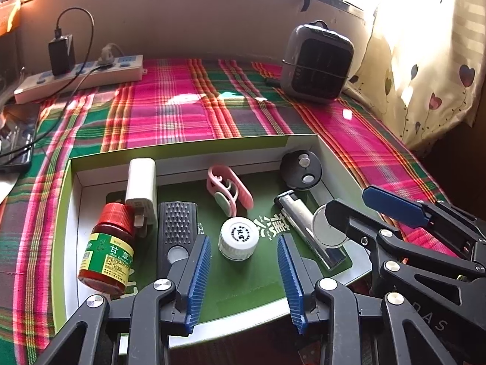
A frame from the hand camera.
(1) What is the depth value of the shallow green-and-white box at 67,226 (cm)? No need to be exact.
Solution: Maybe 13 cm.
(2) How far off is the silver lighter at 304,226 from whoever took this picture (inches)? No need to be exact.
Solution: 7 in or so.
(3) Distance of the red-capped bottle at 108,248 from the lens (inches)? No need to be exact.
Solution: I'd estimate 4 in.
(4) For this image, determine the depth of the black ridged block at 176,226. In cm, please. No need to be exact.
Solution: Approximately 14 cm.
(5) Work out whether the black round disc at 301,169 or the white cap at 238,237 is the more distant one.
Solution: the black round disc
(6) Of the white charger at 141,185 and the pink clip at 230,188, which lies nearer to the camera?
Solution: the white charger
